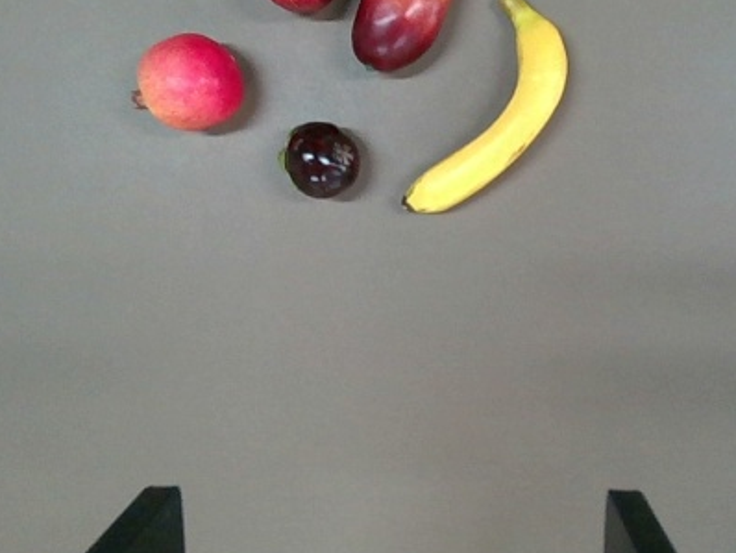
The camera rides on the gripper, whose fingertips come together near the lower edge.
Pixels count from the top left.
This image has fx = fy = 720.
### Could you estimate how far the banana near (505, 115) is from the camera? Give it in mm.
560

### Sideways move to line up with the banana near (505, 115), please. Give it in mm.
62 right

### Is the banana near (505, 115) higher or lower than the gripper's aim point in the wrist camera, and by what distance? Give it in mm.
136 up

